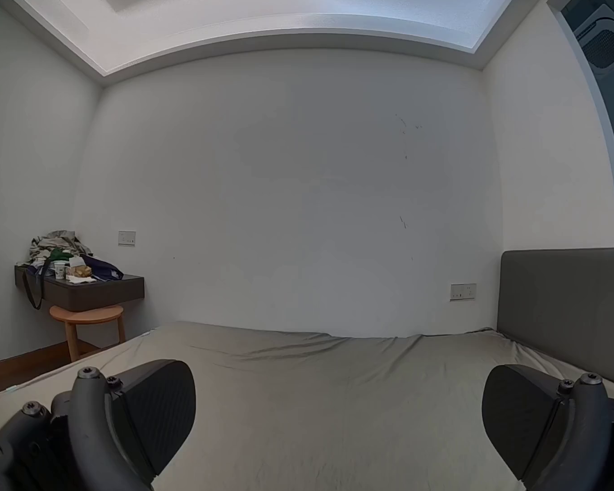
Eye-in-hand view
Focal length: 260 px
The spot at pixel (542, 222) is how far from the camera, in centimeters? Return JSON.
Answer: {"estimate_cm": 92.0}
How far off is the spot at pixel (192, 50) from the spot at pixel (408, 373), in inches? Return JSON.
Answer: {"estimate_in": 92.8}
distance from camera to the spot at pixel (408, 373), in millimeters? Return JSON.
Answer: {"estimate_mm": 873}
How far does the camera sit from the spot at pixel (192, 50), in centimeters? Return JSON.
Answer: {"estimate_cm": 140.9}
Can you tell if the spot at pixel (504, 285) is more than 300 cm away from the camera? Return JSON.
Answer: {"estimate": false}
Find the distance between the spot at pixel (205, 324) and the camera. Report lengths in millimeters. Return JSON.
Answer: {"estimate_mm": 1437}
